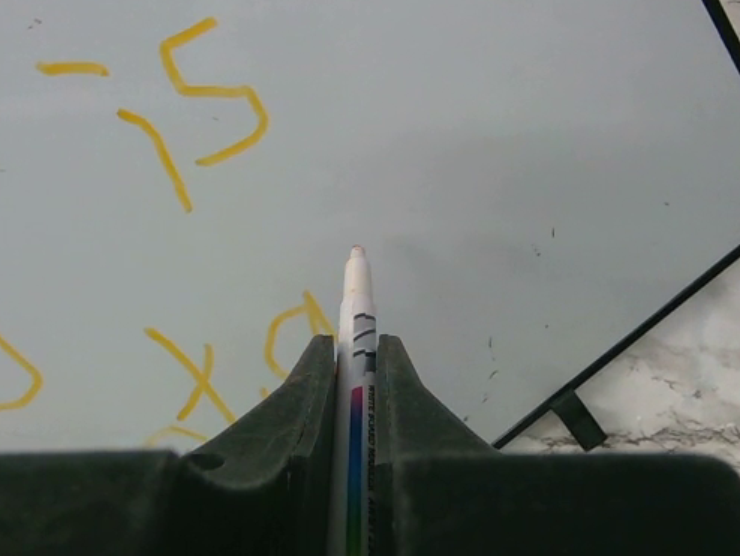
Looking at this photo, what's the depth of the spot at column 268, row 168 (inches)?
It's 8.6 in away.
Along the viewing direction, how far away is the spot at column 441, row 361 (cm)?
It's about 26.4 cm away.
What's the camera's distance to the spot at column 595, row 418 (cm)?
Somewhere near 29.5 cm.
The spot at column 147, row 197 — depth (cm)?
It's about 21.6 cm away.
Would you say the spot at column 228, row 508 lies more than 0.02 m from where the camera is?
Yes
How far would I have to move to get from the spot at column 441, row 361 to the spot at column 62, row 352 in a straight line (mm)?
I'd say 156 mm.
